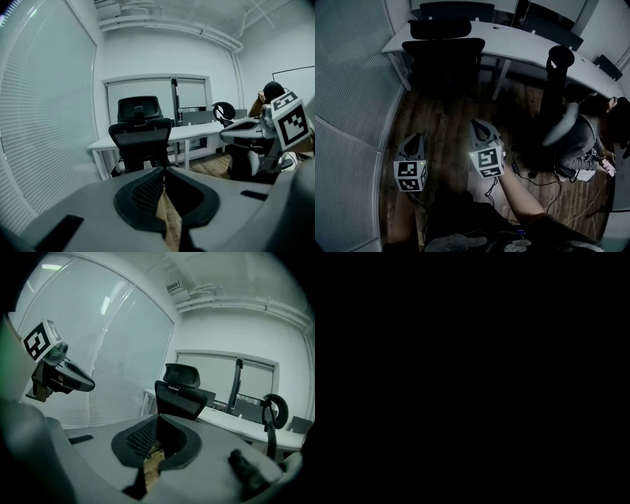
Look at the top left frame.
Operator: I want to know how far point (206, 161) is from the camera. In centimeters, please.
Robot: 158.4 centimeters.
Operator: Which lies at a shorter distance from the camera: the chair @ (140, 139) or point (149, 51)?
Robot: The chair @ (140, 139).
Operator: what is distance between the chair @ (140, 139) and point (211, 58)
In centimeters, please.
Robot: 248.1 centimeters.
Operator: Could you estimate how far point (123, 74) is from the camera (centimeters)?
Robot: 142.2 centimeters.
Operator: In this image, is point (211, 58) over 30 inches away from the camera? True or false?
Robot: True.
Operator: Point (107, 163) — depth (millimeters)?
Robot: 1453 millimeters.
